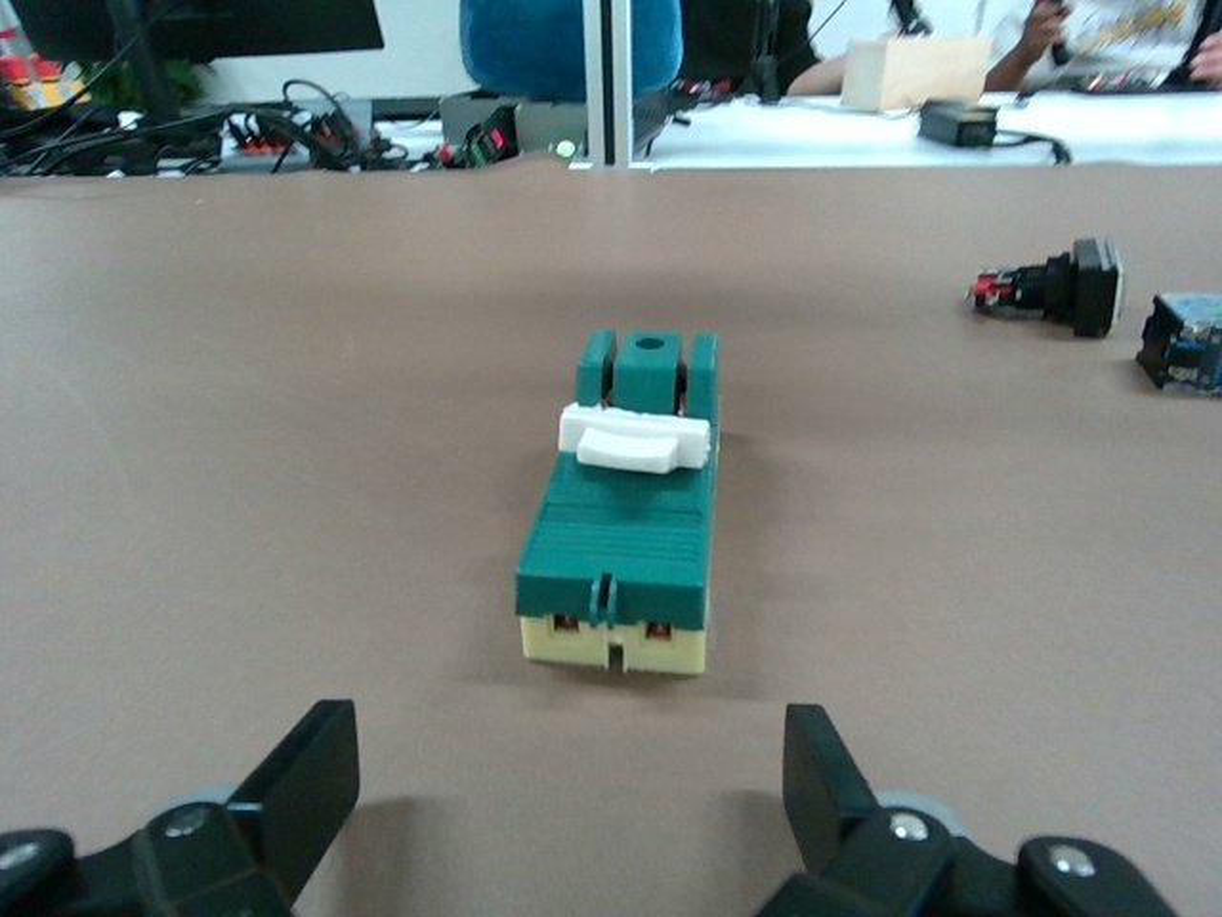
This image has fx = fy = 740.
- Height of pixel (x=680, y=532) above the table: 2.9 centimetres
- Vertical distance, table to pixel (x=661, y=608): 2.2 centimetres
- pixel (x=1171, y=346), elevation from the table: 1.7 centimetres
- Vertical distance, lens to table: 13.6 centimetres
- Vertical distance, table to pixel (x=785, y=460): 0.0 centimetres
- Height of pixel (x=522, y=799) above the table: 0.0 centimetres
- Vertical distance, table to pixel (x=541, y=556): 2.9 centimetres
